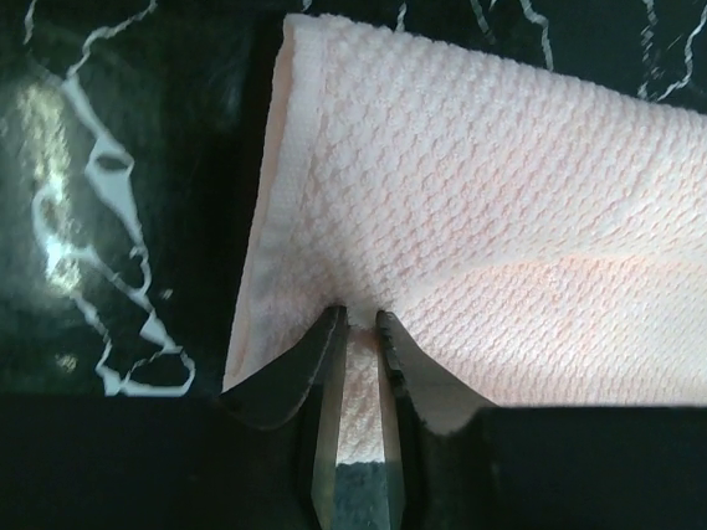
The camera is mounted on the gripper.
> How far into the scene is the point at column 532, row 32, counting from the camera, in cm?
Approximately 14.2 cm.
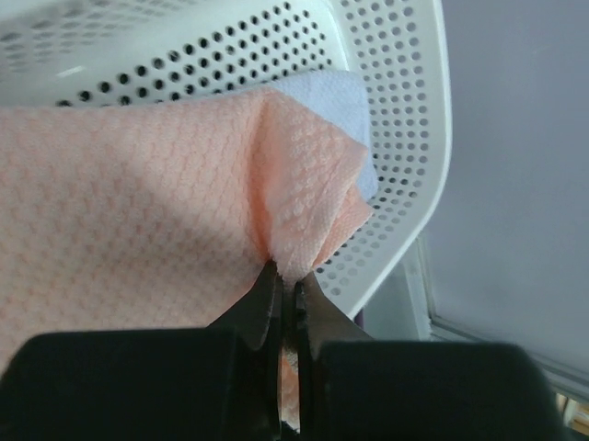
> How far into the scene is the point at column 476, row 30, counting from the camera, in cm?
Approximately 31.3 cm.
